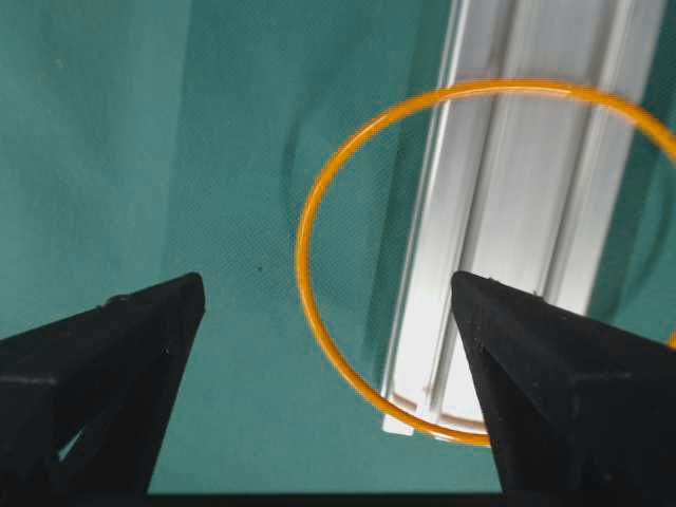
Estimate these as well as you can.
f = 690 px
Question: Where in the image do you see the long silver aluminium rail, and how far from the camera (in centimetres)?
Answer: (507, 211), 22.3 centimetres

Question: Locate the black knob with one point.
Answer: No black knob in view, so I can't say.

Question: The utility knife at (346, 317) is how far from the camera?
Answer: I don't see any utility knife in this image.

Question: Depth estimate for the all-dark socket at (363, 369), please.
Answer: I can't tell, because I don't see any all-dark socket.

